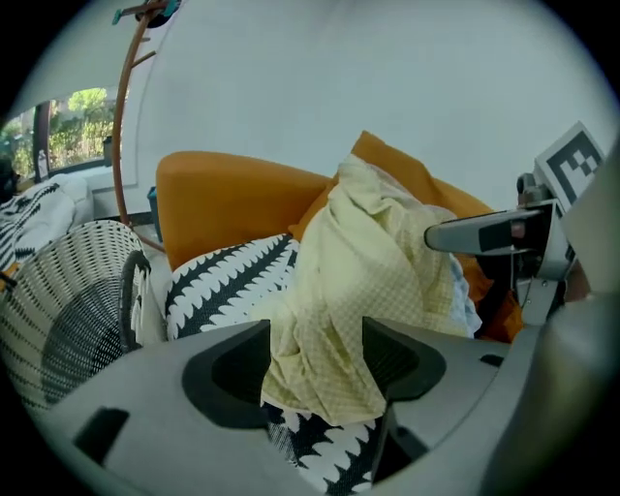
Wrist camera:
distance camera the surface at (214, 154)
0.190 m
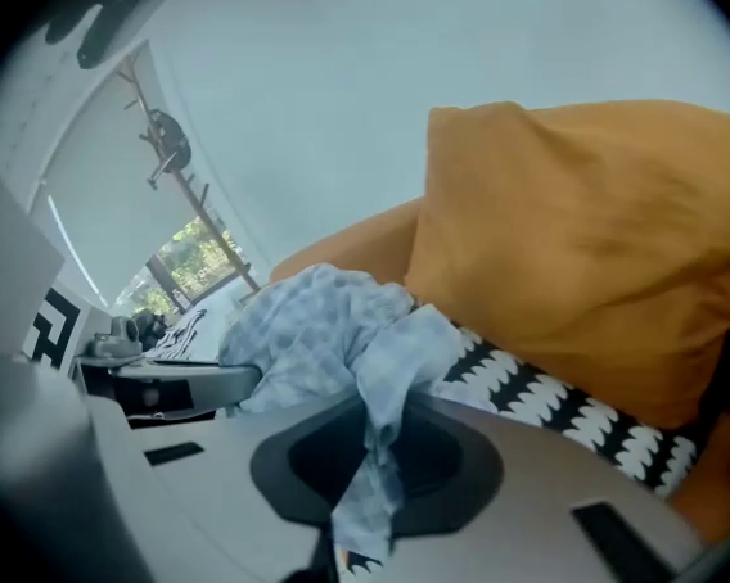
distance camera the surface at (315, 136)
0.886 m
